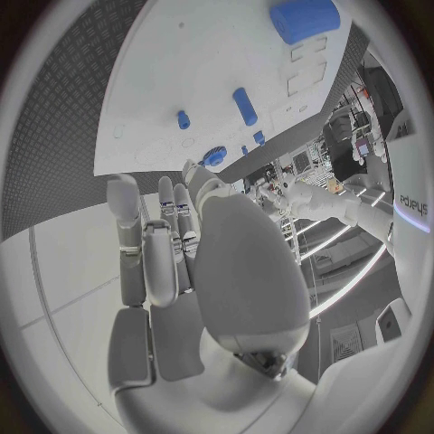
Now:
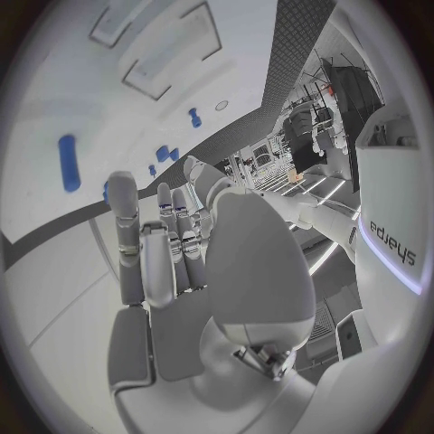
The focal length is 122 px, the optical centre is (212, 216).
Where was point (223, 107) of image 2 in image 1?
[301, 110]
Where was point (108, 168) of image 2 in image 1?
[220, 136]
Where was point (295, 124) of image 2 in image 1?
[334, 129]
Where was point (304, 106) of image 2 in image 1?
[343, 110]
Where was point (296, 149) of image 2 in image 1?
[335, 157]
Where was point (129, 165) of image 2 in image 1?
[230, 141]
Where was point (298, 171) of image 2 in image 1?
[338, 181]
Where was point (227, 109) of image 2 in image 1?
[302, 113]
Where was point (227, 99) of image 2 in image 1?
[305, 105]
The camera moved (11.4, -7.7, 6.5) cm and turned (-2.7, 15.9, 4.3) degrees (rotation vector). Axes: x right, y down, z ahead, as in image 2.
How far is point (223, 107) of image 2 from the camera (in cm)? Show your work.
In image 1: (301, 110)
Lens distortion: too large to triangulate
Estimated depth ≈ 17.1 cm
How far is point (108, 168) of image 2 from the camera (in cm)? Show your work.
In image 1: (220, 136)
Lens distortion: too large to triangulate
Estimated depth ≈ 14.7 cm
